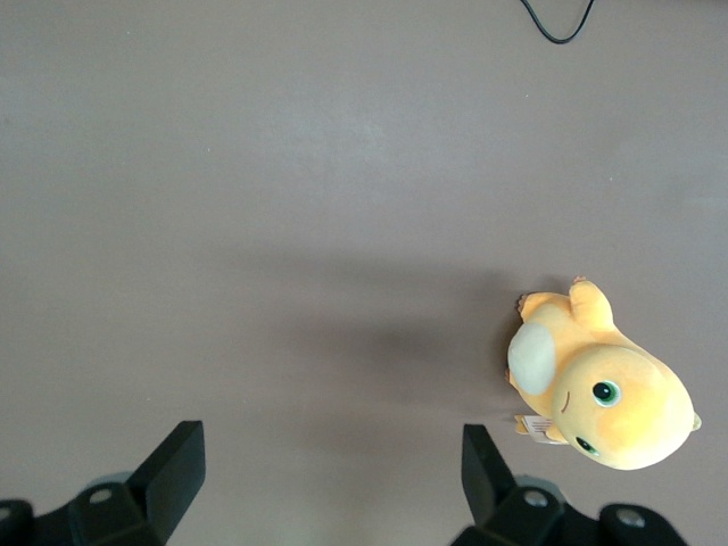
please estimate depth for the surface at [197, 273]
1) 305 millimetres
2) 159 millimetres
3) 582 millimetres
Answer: 3) 582 millimetres
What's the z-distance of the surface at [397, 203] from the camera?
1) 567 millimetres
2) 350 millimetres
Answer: 1) 567 millimetres
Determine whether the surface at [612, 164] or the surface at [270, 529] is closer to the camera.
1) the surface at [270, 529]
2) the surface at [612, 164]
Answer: 2) the surface at [612, 164]
